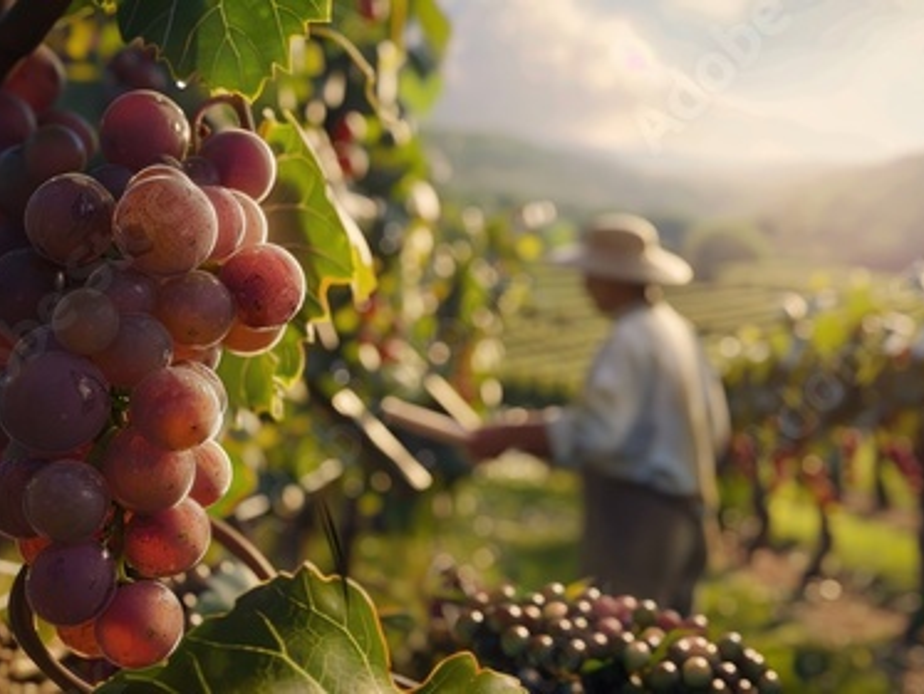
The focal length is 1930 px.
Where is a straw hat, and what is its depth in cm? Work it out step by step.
Position in the image: (625, 254)
Endpoints: (553, 254), (689, 266)
Apparent span = sqrt((689 - 553)^2 + (266 - 254)^2) = 137 px
Real span ≈ 35.5 cm
Distance = focal length * real span / apparent span = 1930 * 35.5 / 137 = 500.1 cm
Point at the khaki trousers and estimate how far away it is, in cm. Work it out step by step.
Position in the image: (642, 541)
Endpoints: (583, 491), (694, 586)
Apparent span = sqrt((694 - 583)^2 + (586 - 491)^2) = 146 px
Real span ≈ 36.6 cm
Distance = focal length * real span / apparent span = 1930 * 36.6 / 146 = 483.8 cm
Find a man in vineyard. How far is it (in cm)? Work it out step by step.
Position in the image: (635, 422)
Endpoints: (620, 214), (645, 596)
Apparent span = sqrt((645 - 620)^2 + (596 - 214)^2) = 383 px
Real span ≈ 95.0 cm
Distance = focal length * real span / apparent span = 1930 * 95.0 / 383 = 478.7 cm
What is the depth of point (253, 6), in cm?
233.1
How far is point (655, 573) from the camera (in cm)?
481.5
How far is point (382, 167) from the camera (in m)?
4.856
